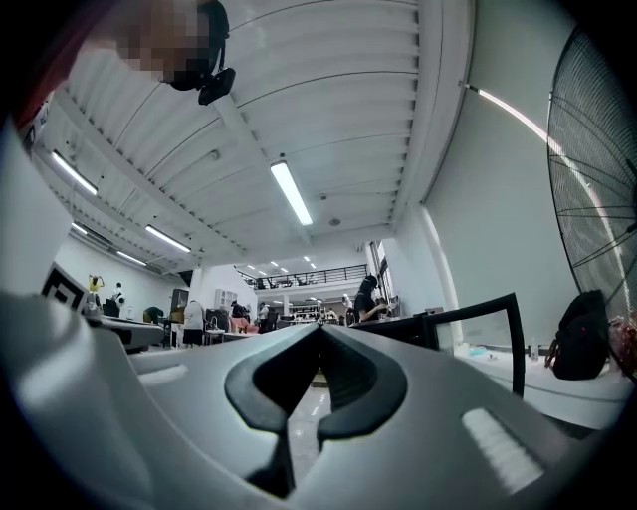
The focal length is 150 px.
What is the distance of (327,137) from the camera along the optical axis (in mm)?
1492

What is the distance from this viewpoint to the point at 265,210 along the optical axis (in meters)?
2.56

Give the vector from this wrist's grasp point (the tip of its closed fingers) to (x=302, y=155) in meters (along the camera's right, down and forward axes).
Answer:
(-0.229, -1.251, 1.580)

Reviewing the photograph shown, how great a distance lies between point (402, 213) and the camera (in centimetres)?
257.9

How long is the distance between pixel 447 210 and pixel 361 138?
139.4 centimetres

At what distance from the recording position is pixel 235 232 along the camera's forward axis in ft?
10.09

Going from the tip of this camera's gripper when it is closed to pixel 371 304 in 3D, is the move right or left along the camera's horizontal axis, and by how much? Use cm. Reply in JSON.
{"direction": "right", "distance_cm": 69.5}

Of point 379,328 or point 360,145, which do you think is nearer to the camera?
point 379,328

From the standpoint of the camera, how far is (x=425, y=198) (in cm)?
201.1

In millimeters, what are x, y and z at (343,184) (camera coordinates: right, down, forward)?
(351, -1025, 2175)

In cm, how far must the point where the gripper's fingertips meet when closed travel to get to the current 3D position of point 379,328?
68.0

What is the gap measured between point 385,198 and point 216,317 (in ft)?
16.69

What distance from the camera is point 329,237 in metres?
3.48

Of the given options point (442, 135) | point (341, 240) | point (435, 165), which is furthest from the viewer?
point (341, 240)

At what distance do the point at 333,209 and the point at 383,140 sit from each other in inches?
55.81

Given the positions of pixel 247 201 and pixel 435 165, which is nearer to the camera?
pixel 435 165

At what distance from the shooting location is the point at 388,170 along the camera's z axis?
1.95 meters

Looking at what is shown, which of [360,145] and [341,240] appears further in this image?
[341,240]

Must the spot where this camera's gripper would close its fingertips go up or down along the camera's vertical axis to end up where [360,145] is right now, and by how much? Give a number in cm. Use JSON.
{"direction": "up", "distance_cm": 135.6}

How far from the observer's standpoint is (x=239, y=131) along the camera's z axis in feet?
3.91

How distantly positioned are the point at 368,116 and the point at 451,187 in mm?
1259

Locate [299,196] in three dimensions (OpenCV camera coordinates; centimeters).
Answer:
(-28.4, -71.5, 187.6)

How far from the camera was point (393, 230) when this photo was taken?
3.13 metres

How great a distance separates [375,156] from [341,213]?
4.119 ft

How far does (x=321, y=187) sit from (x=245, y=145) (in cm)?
121.6

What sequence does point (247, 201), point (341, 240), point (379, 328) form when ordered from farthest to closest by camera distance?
point (341, 240)
point (247, 201)
point (379, 328)

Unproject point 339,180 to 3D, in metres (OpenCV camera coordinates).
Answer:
(0.282, -1.053, 2.101)
